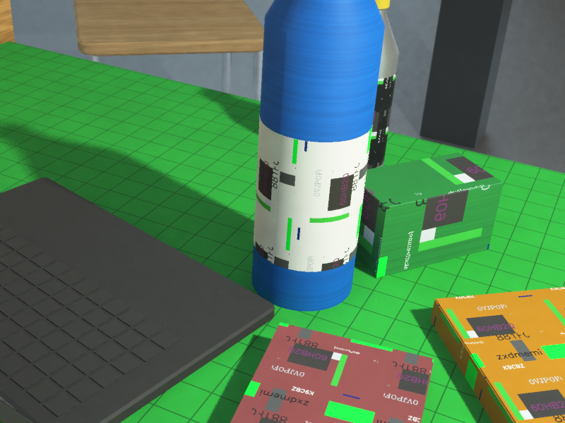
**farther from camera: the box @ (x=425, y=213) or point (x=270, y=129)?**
The box @ (x=425, y=213) is farther.

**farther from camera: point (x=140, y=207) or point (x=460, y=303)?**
Point (x=140, y=207) is farther.

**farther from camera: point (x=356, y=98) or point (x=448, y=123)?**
Point (x=448, y=123) is farther.

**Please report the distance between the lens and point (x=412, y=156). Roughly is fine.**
It's roughly 932 millimeters from the lens.

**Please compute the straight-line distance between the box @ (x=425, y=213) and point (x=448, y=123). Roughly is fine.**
Somewhere around 1842 millimeters.

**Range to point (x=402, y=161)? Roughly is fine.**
Close to 917 millimeters.

